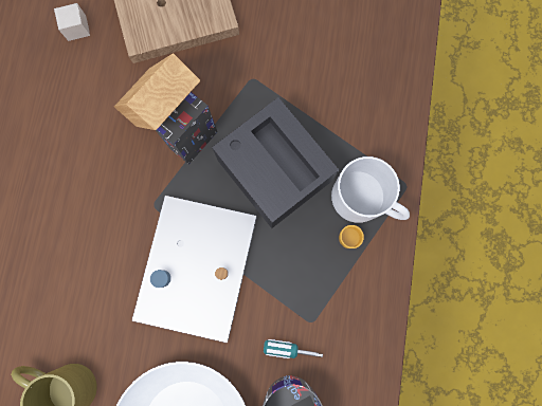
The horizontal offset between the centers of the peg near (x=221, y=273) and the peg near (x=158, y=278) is 8.6 cm.
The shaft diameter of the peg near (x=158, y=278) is 2.5 cm.
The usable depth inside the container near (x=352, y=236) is 1.8 cm.
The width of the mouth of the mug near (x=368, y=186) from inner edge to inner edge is 7.8 cm.
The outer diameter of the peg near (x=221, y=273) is 1.8 cm.
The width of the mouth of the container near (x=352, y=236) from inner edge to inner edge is 3.0 cm.
